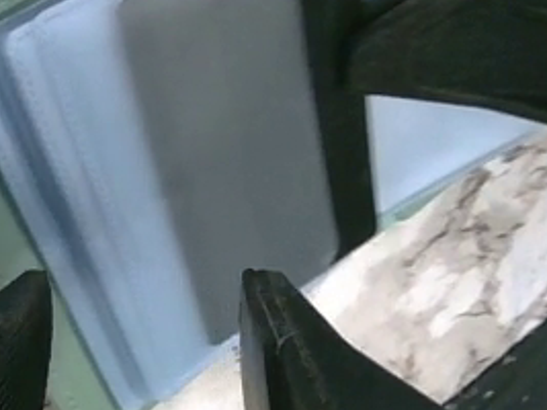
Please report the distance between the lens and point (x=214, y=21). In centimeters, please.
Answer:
16.8 centimeters.
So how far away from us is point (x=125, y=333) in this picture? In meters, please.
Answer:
0.186 meters.
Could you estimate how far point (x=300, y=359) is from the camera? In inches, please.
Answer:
4.0 inches.
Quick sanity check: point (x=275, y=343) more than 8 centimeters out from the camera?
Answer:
Yes.
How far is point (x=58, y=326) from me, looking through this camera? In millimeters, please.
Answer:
179 millimeters.
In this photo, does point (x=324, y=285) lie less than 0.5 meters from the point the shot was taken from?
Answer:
Yes.
